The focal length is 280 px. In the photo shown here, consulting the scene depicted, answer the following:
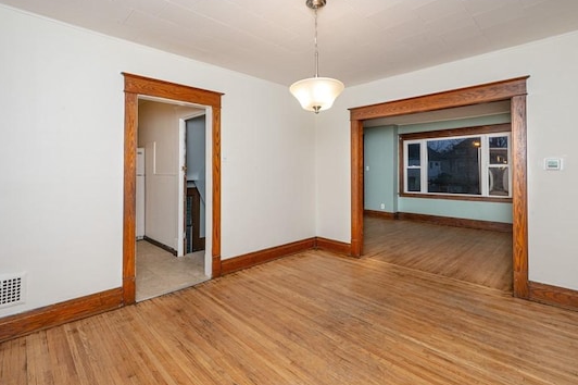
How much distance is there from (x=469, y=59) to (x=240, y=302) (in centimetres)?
385

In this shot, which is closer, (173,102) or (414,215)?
(173,102)

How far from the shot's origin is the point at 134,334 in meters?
2.48

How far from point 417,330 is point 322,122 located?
11.5ft

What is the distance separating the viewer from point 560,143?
8.94 feet

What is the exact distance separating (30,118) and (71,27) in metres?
0.92

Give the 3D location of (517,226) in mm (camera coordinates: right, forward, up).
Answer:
(2495, 3006, -367)

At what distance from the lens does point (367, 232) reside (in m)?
6.25

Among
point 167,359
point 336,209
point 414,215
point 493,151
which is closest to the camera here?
point 167,359

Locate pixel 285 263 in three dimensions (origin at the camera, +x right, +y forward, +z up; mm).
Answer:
(-44, 4235, -1038)

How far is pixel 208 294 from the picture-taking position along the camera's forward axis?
3274mm

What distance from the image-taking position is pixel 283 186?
14.9 feet

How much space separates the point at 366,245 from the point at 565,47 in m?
3.73

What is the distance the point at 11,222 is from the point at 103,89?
140 centimetres

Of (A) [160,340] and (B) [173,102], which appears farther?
(B) [173,102]

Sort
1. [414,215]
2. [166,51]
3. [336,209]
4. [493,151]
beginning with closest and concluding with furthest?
[166,51]
[336,209]
[493,151]
[414,215]

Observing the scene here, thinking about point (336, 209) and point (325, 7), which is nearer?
point (325, 7)

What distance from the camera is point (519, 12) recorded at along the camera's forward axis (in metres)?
2.30

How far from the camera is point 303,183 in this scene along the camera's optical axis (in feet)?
15.9

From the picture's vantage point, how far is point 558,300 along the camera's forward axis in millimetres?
2778

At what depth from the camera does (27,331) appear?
8.25 feet

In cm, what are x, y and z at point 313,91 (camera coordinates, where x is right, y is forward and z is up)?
(19, 216, 78)

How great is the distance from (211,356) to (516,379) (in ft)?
6.82
